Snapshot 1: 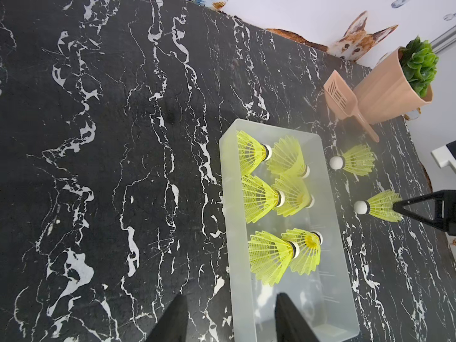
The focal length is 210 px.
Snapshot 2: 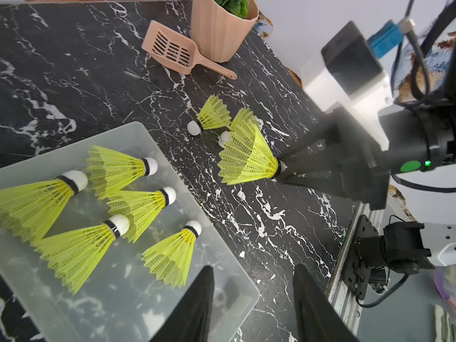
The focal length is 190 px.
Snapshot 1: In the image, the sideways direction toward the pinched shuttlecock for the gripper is right.
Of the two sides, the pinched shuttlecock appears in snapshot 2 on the left.
